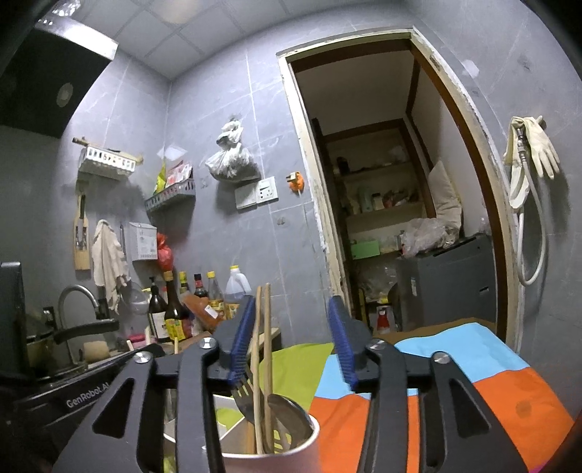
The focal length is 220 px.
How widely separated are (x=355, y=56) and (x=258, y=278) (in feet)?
3.958

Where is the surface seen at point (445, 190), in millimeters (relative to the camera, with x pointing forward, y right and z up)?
(1261, 1104, 369)

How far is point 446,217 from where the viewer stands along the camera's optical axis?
1285 millimetres

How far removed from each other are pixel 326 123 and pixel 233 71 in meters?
1.224

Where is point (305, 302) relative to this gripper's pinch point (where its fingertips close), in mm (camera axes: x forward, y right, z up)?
(625, 57, -170)

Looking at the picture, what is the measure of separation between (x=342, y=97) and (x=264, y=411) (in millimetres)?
2034

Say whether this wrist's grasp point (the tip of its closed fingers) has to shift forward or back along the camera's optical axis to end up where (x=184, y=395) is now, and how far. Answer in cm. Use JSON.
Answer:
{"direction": "back", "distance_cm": 7.3}

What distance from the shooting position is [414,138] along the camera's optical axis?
164.3 centimetres

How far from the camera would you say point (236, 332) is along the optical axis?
0.310 ft

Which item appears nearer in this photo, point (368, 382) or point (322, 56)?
point (368, 382)

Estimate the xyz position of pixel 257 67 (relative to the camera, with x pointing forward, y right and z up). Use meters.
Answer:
(0.857, -0.156, 0.875)

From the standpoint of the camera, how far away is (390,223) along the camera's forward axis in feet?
6.142

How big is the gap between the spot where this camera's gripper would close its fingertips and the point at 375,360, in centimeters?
6.3

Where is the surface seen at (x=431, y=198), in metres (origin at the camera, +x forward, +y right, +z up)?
(1.618, 1.233, 0.383)

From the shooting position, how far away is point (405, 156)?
1.761 m

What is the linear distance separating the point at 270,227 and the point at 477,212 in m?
1.168

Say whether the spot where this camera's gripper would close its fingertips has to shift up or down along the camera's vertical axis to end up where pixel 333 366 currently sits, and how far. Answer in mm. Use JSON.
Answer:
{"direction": "down", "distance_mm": 198}

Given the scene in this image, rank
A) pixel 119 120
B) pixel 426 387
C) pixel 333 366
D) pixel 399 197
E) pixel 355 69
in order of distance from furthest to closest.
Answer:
pixel 399 197 > pixel 355 69 > pixel 119 120 > pixel 333 366 > pixel 426 387

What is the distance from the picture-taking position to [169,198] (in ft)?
2.761

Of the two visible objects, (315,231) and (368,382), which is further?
(315,231)

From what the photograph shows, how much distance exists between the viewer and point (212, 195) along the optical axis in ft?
2.926

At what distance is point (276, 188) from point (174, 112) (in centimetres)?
88.8

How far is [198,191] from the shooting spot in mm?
921

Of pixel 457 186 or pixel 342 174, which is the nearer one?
pixel 457 186

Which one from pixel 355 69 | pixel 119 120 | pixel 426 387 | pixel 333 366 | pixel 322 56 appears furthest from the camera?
pixel 355 69

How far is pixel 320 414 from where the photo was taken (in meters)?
0.243

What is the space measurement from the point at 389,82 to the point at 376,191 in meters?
1.019
